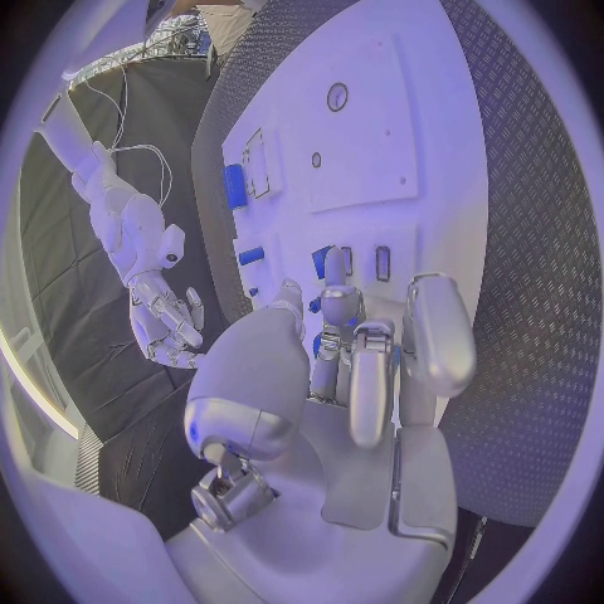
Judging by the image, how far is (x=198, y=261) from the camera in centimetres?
89.6

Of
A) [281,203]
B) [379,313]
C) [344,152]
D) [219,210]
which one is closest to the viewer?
[344,152]

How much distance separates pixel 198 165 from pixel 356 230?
0.611 m

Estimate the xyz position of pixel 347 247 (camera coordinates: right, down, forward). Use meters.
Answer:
(0.041, -0.041, 0.151)

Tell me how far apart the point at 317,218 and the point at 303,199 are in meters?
0.026

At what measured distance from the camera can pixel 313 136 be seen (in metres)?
0.138

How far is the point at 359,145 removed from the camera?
0.112 meters

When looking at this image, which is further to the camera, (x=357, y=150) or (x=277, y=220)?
(x=277, y=220)

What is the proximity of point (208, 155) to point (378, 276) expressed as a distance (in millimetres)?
511

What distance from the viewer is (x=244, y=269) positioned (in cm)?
32.6

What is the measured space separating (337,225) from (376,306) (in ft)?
0.240

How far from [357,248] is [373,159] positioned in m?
0.063

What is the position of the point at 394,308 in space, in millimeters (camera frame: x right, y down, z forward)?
(83, 5, 143)

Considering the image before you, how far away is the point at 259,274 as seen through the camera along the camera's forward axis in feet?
0.935

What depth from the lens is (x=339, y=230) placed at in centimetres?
15.5

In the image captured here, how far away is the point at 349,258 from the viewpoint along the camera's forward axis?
5.97 inches

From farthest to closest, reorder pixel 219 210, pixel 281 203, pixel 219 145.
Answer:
pixel 219 210
pixel 219 145
pixel 281 203

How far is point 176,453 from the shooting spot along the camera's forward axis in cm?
64.5

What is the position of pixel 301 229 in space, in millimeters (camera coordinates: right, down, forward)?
(-3, -70, 195)

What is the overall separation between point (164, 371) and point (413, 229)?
131.3 cm

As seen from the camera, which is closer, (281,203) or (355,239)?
(355,239)

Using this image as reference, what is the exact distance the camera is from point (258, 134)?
0.560 ft

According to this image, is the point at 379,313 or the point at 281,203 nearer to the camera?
the point at 379,313
